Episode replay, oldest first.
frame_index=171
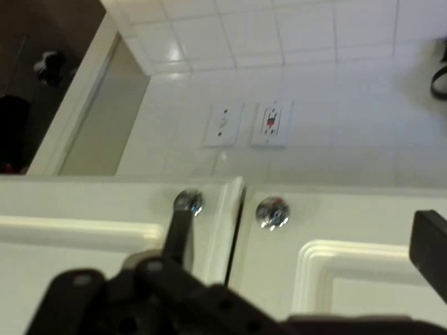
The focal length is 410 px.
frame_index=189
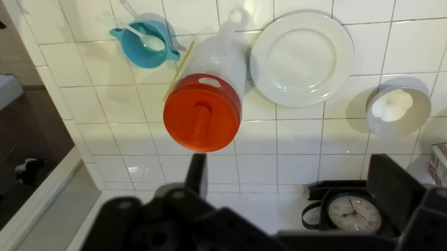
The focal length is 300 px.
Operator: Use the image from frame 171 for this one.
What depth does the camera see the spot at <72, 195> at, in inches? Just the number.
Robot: 17.8
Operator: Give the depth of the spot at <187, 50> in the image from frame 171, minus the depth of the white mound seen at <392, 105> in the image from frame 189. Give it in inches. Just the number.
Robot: 11.9
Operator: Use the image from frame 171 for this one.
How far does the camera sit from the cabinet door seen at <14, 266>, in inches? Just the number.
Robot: 16.5
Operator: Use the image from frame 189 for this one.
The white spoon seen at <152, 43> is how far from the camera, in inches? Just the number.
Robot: 25.3
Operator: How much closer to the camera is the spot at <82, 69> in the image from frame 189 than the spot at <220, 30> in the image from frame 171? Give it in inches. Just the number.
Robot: 6.1
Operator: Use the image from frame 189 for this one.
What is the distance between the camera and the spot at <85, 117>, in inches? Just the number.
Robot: 32.2
